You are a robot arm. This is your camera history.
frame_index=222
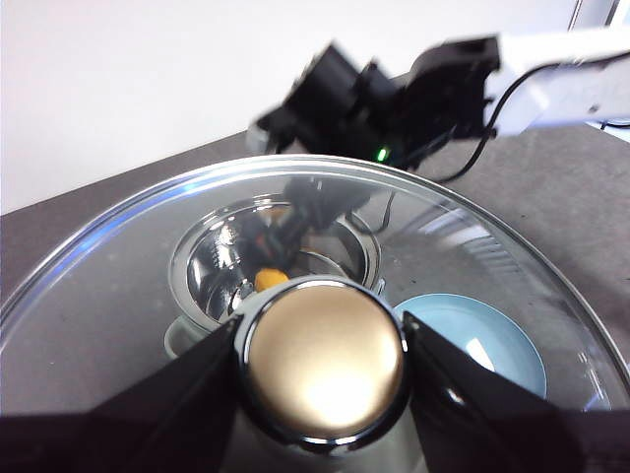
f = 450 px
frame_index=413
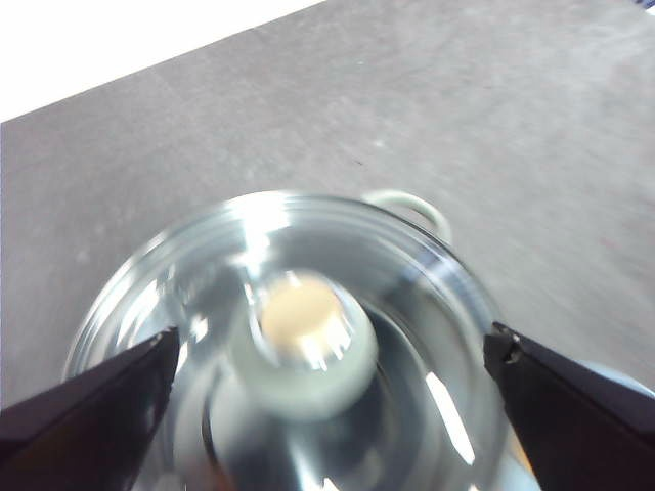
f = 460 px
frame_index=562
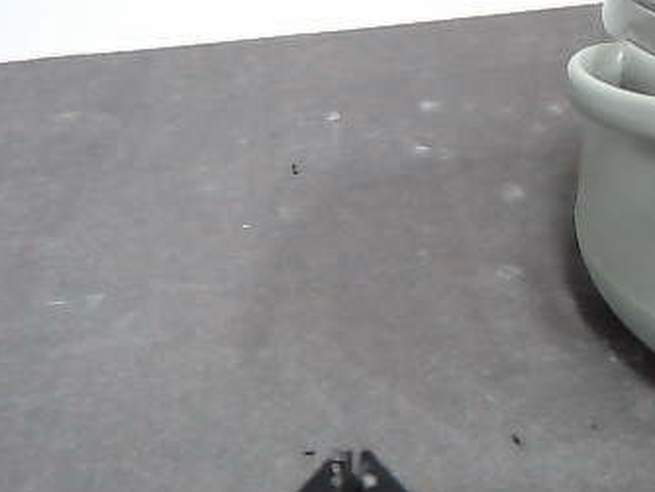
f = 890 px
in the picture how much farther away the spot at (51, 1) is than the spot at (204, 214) From the camera, the spot at (51, 1) is more distant than the spot at (204, 214) by 10.0 inches.
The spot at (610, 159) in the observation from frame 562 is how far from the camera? Along the camera's viewing axis, the spot at (610, 159) in the observation from frame 562 is 12.2 inches out.
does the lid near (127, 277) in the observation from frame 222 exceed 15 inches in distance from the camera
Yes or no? No
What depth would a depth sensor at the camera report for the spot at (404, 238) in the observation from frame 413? The spot at (404, 238) in the observation from frame 413 lies at roughly 12.2 inches from the camera.
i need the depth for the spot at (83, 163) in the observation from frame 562 The range from the camera to the spot at (83, 163) in the observation from frame 562 is 21.8 inches.
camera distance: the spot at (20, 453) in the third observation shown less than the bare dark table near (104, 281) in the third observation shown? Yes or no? Yes
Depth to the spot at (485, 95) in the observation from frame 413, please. The spot at (485, 95) in the observation from frame 413 sits 23.7 inches from the camera.
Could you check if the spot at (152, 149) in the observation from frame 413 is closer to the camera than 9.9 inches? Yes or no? No
